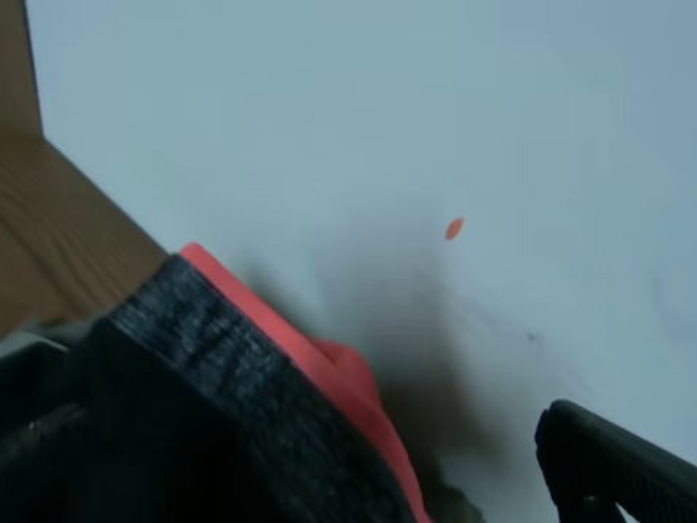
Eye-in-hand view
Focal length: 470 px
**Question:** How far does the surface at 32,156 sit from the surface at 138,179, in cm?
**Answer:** That's roughly 11.6 centimeters.

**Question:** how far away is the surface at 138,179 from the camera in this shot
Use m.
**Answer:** Roughly 0.348 meters from the viewpoint.

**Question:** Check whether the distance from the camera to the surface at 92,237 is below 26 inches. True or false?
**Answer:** true

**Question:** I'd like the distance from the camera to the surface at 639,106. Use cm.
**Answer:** 15.9 centimeters, roughly.

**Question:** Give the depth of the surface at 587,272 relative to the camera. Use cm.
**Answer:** Looks like 19.0 centimeters.

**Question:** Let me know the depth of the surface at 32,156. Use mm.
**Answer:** About 381 millimeters from the camera.

